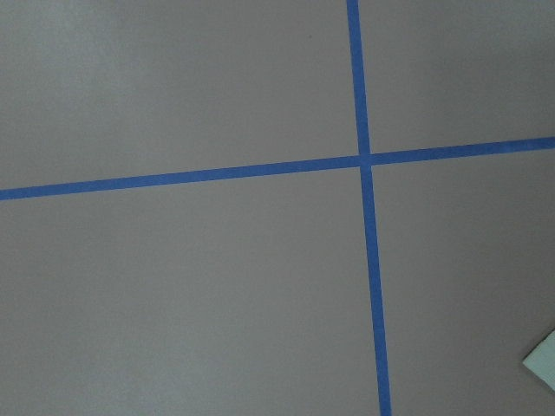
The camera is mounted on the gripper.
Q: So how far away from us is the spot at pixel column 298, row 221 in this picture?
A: 36.1 cm
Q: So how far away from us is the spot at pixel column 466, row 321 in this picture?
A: 34.7 cm
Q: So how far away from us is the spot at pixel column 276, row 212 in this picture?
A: 36.3 cm
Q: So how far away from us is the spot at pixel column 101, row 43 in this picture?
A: 37.6 cm
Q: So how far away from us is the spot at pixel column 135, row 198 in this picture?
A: 37.6 cm
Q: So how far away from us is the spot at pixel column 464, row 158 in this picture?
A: 34.5 cm
